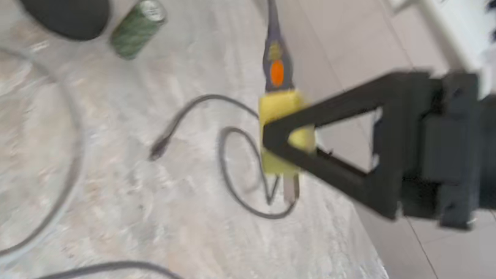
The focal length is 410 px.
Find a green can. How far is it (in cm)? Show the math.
Position in the image: (137, 27)
Opposite edges: (116, 52), (160, 1)
Size in the image = √((160 − 116)² + (52 − 1)²) = 67 px
True size ≈ 7.5 cm
Distance = focal length × true size ÷ size in the image = 410 × 7.5 ÷ 67 = 45.9 cm
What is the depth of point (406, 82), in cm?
19.6
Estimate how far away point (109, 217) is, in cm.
39.2
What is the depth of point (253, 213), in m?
0.53
